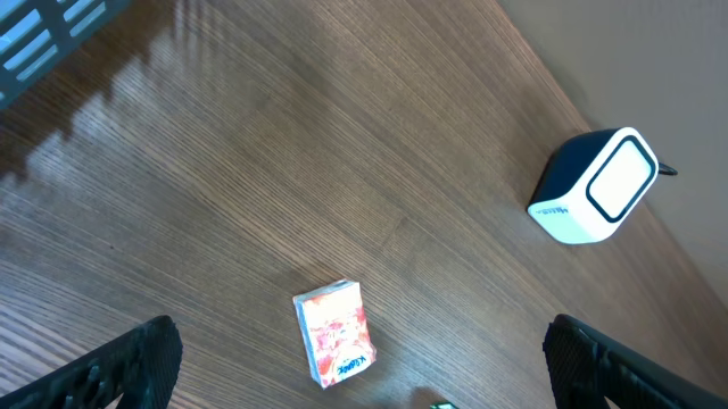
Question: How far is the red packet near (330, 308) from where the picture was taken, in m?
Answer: 0.293 metres

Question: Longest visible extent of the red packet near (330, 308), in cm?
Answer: 7.5 centimetres

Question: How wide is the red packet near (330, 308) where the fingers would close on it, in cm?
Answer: 5.2 centimetres

